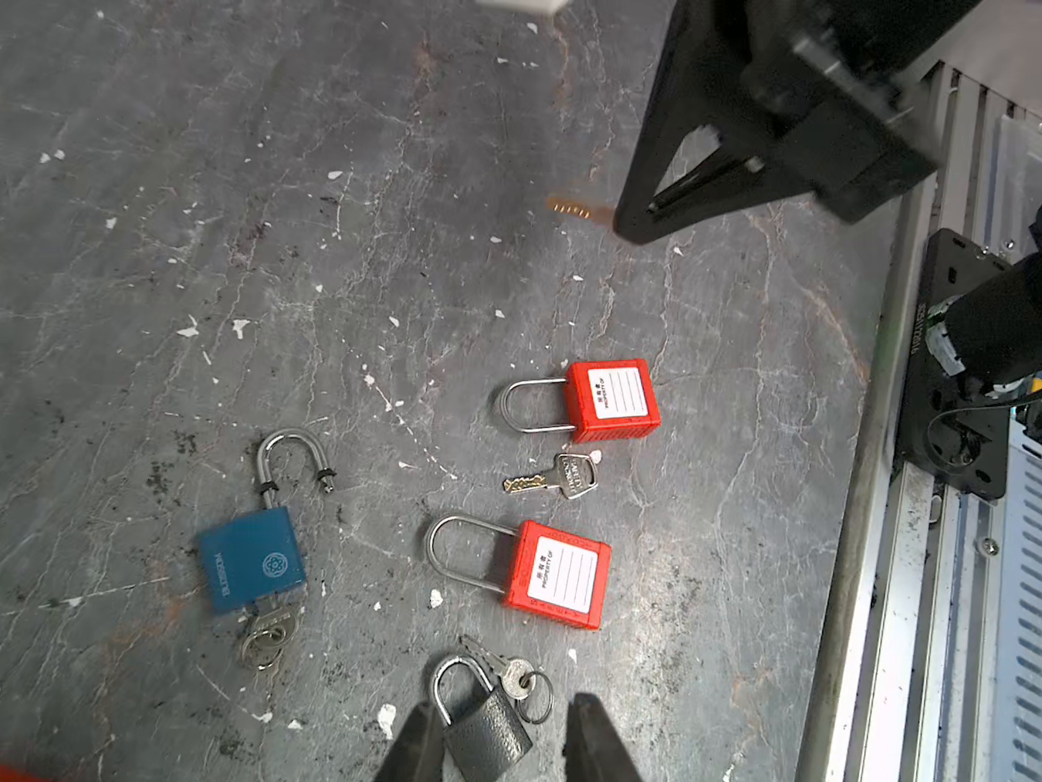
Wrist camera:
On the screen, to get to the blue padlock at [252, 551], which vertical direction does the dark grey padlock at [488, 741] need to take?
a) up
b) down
a)
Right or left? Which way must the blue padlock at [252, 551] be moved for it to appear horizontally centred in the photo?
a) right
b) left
a)
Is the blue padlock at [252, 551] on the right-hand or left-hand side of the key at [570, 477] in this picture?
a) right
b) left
b)
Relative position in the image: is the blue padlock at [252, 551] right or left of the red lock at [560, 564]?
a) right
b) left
b)
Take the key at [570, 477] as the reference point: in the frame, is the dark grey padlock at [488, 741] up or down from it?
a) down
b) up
a)
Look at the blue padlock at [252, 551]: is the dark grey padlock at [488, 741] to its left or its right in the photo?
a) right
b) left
a)
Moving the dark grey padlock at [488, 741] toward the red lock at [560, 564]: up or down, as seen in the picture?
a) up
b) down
a)
